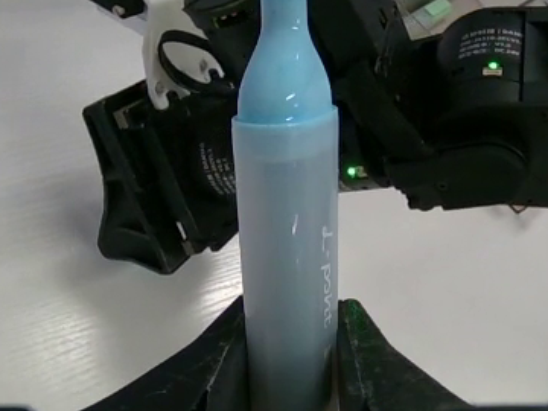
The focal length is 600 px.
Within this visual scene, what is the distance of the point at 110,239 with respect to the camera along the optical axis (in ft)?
1.223

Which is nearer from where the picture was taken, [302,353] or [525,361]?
[302,353]

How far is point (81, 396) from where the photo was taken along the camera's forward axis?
0.350 metres

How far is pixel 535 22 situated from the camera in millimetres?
246

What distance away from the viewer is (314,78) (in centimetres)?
9.4

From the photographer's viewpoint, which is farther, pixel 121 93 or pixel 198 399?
pixel 121 93

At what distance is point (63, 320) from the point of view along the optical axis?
369 mm

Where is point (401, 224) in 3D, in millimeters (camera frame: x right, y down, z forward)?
(108, 16, 500)

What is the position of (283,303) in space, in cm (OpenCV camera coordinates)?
(0.2, 1.8, 10.5)

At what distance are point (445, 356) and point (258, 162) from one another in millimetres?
397

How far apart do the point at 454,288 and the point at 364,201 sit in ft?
0.343

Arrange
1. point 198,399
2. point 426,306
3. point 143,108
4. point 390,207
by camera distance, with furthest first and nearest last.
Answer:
point 390,207 > point 426,306 > point 143,108 > point 198,399

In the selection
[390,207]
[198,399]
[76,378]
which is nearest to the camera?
[198,399]

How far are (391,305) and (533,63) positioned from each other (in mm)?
259

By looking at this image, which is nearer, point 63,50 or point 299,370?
point 299,370

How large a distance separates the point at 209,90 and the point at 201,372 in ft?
0.787

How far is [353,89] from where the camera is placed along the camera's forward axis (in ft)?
0.781

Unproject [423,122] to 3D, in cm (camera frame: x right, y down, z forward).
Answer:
(6.4, -3.5, 25.1)

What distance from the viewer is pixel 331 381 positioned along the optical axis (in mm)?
89

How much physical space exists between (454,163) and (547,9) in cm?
8.2

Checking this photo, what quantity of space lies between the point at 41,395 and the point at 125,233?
10.3cm

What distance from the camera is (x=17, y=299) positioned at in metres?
0.367

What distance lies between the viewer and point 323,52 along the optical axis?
0.770ft
